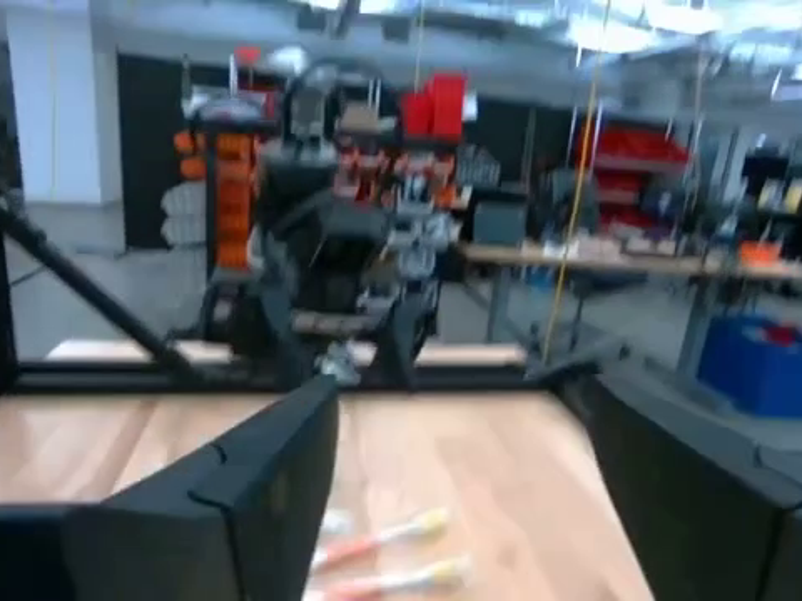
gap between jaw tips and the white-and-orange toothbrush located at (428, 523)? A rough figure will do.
43 centimeters
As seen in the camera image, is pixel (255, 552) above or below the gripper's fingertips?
below
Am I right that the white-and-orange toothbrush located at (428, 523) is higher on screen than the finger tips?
no
